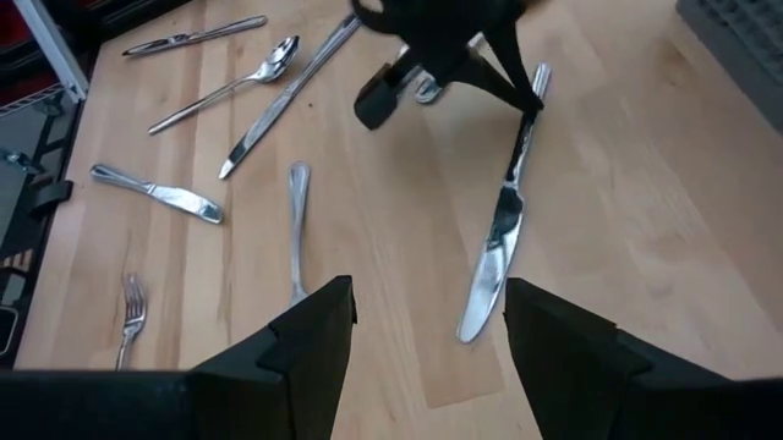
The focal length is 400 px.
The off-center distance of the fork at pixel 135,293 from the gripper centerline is 23.9 centimetres to the left.
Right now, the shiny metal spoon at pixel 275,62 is 36.6 centimetres from the gripper tips.
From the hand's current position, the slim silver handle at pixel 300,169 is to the left.
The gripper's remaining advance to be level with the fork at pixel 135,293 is 20.4 centimetres.
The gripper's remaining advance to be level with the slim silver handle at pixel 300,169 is 24.2 centimetres.
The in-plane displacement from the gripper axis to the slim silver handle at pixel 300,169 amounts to 9.3 centimetres to the left and 2.2 centimetres down.
